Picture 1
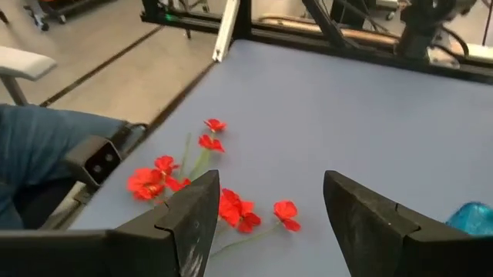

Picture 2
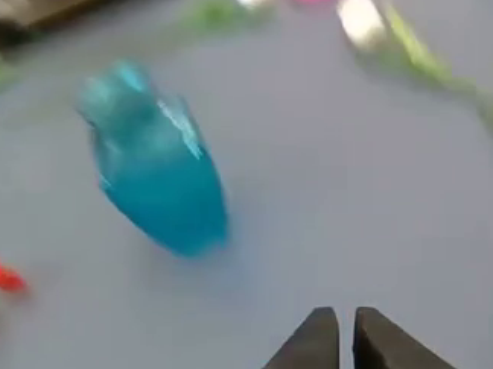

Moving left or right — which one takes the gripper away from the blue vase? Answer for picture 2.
Right.
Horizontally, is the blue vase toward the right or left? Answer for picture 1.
Right.
